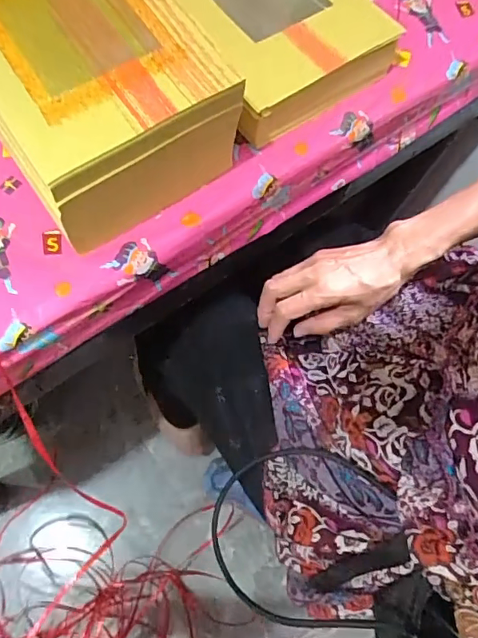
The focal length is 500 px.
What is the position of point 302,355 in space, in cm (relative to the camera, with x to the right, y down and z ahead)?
(6.8, 4.0, 55.7)

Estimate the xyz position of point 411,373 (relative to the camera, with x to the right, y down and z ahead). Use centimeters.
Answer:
(14.0, 4.5, 42.6)

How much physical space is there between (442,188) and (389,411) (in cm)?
53.3

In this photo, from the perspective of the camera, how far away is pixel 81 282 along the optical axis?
1.314 feet

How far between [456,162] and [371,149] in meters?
0.334

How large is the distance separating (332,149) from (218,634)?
3.034 ft

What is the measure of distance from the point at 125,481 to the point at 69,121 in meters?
0.875

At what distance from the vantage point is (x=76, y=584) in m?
0.966

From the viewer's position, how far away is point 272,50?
0.454 m

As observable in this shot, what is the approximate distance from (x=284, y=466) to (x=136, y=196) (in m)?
0.284

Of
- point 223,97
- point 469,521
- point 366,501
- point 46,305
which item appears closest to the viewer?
point 469,521

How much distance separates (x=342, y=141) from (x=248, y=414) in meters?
0.289

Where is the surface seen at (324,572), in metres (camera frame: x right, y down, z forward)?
(0.077, 0.233, 0.471)

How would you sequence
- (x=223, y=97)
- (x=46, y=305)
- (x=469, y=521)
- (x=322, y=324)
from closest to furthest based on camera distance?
(x=469, y=521)
(x=223, y=97)
(x=46, y=305)
(x=322, y=324)

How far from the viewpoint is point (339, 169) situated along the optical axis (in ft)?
1.654

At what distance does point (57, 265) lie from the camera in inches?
15.91

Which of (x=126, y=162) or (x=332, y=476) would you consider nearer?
(x=126, y=162)

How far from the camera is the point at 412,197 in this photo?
820mm

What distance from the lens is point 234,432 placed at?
0.548m

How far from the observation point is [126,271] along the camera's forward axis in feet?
1.341

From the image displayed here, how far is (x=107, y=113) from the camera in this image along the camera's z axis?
0.337 meters

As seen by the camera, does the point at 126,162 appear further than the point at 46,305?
No
